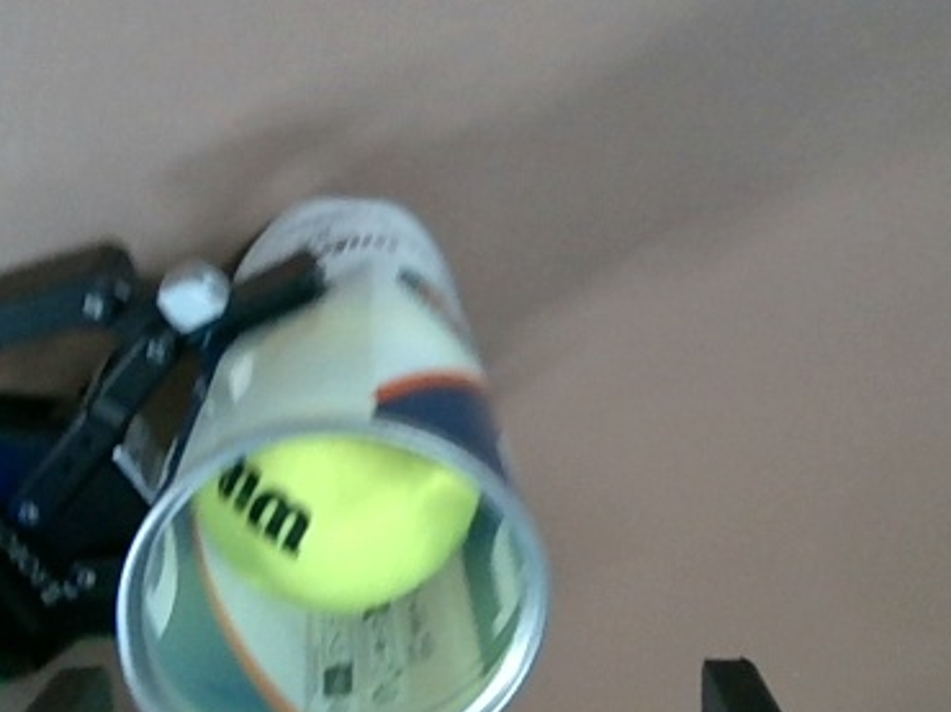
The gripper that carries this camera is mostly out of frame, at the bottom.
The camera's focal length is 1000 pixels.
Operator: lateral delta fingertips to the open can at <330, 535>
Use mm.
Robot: 22 to the left
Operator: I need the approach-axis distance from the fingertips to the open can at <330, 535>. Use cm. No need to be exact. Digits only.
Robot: 6
